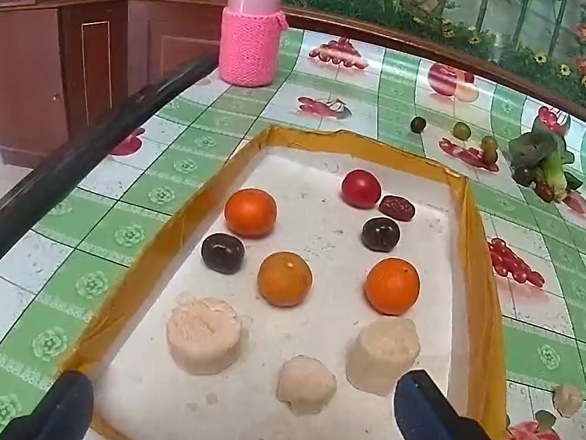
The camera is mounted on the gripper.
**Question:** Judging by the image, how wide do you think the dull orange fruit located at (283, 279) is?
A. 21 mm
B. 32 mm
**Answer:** B. 32 mm

